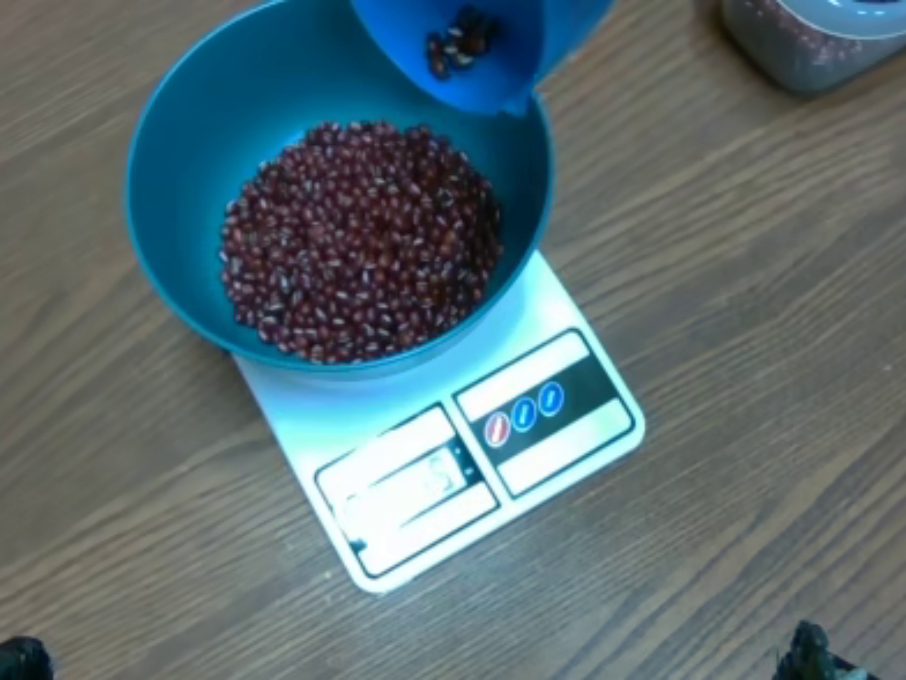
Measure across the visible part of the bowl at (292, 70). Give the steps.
True size ≈ 16.3 cm
Edge pixels: (146, 105), (504, 288)
Size in pixels = √((504 − 146)² + (288 − 105)²) = 402 px
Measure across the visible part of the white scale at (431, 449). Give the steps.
True size ≈ 15.1 cm
Edge pixels: (301, 481), (588, 327)
Size in pixels = √((588 − 301)² + (481 − 327)²) = 326 px
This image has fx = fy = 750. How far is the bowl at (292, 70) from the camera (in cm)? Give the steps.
Distance = focal length × true size ÷ size in pixels = 750 × 16.3 ÷ 402 = 30.4 cm
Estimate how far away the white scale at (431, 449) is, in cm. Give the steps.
Distance = focal length × true size ÷ size in pixels = 750 × 15.1 ÷ 326 = 34.7 cm
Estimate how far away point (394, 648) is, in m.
0.338
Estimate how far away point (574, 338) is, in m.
0.351
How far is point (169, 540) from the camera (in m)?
0.356
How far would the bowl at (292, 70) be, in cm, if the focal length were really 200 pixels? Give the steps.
Distance = focal length × true size ÷ size in pixels = 200 × 16.3 ÷ 402 = 8.1 cm
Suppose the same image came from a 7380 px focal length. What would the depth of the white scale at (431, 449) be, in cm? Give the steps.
Distance = focal length × true size ÷ size in pixels = 7380 × 15.1 ÷ 326 = 341.8 cm
